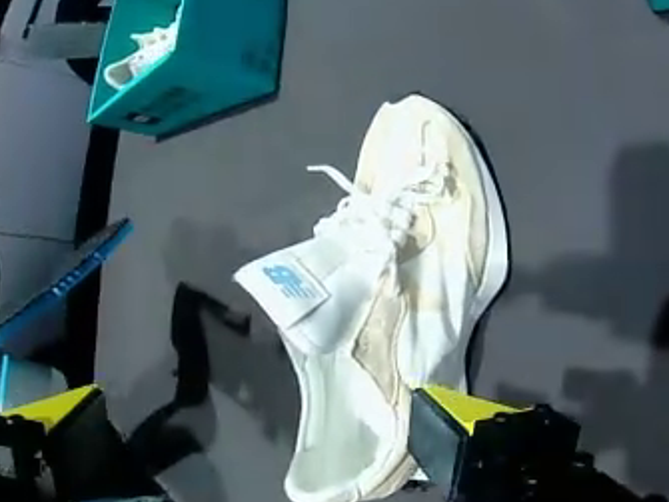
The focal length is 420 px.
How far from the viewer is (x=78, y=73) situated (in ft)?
7.017

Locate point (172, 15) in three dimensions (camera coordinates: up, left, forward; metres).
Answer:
(0.480, 0.309, 0.714)

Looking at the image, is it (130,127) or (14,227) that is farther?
(14,227)

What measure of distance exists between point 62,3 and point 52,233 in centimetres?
148.4

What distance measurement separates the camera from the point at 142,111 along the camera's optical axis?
0.551 metres

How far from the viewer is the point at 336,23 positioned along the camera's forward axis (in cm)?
41.2

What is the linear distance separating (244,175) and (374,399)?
354mm

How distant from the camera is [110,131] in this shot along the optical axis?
7.600 ft

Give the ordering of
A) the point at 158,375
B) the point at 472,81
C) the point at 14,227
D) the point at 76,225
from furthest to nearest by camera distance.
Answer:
the point at 76,225, the point at 14,227, the point at 158,375, the point at 472,81

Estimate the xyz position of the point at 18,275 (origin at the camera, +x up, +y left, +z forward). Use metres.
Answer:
(-0.156, 1.841, 1.990)

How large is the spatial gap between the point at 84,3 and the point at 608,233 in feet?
9.564

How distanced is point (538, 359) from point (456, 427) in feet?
0.668

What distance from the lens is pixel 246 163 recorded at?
50.4 centimetres

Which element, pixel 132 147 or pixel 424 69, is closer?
pixel 424 69

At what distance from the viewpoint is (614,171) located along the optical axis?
0.228 meters

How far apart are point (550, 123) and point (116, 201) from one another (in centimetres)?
88.9

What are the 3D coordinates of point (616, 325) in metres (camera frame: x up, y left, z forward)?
(-0.046, -0.180, 0.221)

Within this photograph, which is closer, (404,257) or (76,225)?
(404,257)

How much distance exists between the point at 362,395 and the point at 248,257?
26.7 cm

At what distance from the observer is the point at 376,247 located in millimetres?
237

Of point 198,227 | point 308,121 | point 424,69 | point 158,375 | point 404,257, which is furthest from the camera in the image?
point 158,375

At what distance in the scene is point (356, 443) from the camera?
249 millimetres

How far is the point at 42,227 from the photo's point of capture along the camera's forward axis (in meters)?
2.090
